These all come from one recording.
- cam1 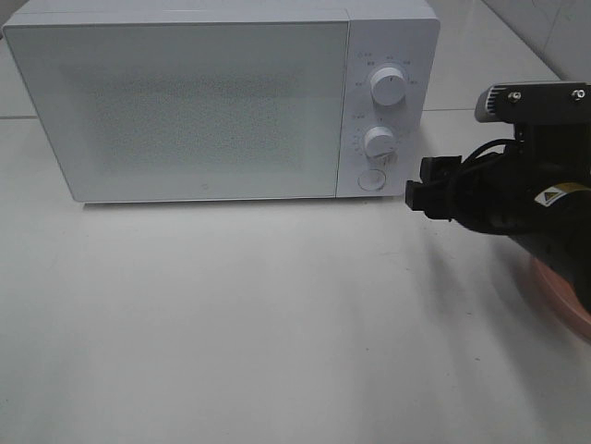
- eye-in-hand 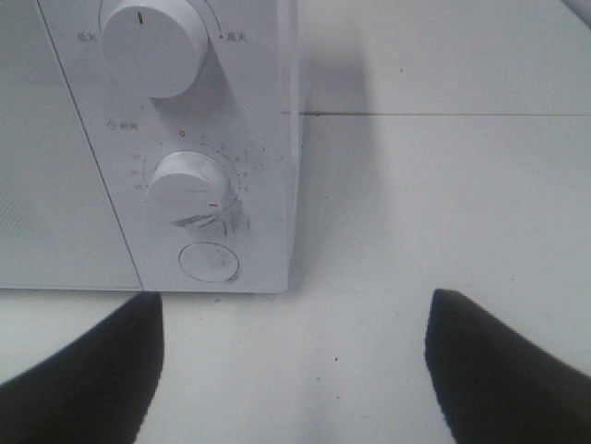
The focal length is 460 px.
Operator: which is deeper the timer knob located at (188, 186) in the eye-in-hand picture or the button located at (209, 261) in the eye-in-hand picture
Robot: The button
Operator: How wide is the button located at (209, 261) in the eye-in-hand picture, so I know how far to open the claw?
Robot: Roughly 3.6 cm
